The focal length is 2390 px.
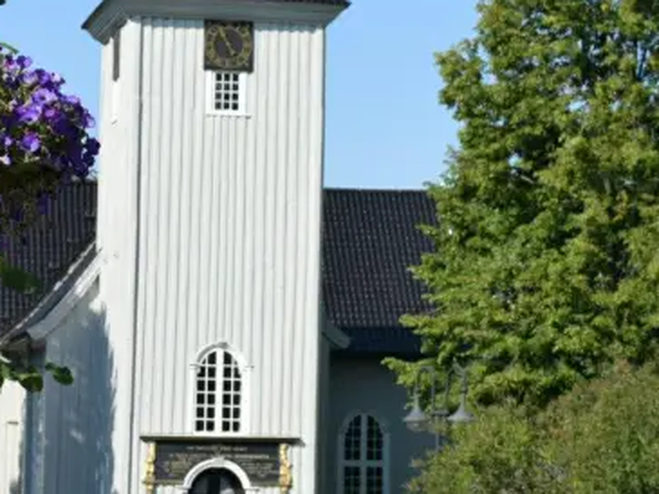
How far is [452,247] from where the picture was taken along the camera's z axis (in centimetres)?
4679

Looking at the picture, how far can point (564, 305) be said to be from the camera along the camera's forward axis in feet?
140

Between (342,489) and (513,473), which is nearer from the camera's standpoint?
(513,473)

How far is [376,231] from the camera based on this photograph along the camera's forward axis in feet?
225

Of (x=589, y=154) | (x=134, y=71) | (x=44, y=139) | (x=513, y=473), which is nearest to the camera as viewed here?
(x=44, y=139)

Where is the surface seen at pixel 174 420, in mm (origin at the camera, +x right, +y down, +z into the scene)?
(-3636, 4080, 55863)

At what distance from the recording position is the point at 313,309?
56.3 m

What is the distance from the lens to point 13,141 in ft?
22.2

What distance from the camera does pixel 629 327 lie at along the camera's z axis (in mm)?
42182

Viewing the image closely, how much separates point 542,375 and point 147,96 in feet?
53.4

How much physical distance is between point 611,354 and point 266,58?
17.2m

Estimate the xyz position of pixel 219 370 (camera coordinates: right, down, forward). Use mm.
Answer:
(-2597, 2915, 56260)

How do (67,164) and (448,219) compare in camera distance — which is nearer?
(67,164)

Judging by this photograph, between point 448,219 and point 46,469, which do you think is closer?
point 448,219

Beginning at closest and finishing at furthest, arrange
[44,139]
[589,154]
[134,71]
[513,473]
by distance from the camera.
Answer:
[44,139], [513,473], [589,154], [134,71]

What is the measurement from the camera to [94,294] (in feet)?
191

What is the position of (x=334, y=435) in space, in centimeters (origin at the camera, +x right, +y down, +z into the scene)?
(14, 499, 6331)

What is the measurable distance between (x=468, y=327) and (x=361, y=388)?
19.6 metres

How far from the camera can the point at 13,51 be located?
6867 mm

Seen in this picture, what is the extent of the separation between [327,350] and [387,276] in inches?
215

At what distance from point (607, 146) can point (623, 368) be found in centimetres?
1090

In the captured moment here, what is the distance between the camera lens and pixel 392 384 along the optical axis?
209ft

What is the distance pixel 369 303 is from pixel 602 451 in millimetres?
35372
